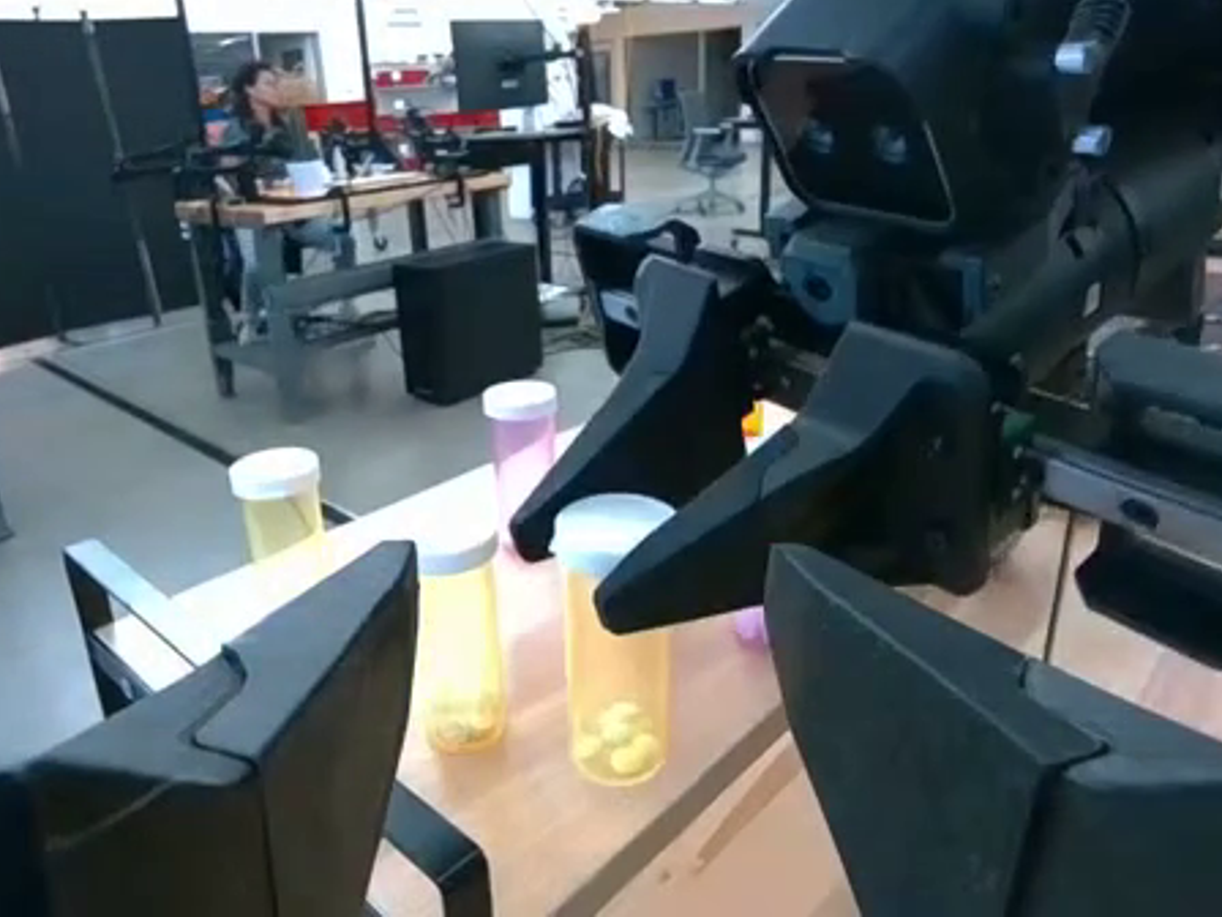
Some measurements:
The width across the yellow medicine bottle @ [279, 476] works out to 2.2 cm.
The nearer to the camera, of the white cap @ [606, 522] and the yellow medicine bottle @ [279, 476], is the white cap.
